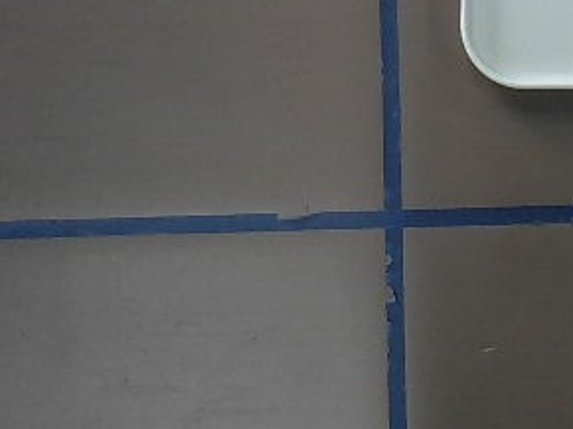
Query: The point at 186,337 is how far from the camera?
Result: ~515 mm
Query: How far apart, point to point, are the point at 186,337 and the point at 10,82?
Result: ~172 mm
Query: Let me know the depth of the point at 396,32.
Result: ~501 mm
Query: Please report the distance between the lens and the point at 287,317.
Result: ~509 mm
